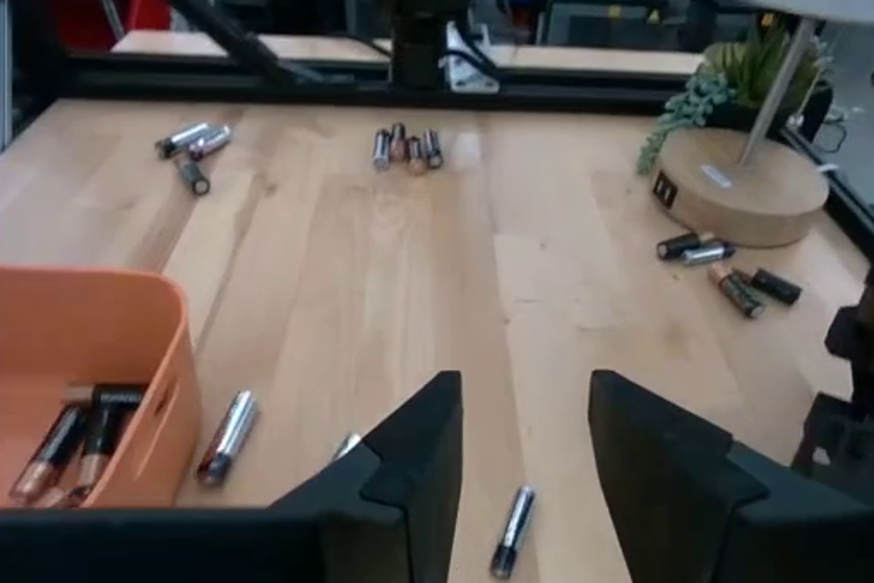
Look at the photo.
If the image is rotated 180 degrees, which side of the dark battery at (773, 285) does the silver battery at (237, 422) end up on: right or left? right
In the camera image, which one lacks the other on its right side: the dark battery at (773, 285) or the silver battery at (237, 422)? the dark battery
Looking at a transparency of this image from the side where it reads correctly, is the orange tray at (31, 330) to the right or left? left
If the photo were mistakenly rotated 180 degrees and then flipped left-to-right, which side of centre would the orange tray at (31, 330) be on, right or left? left
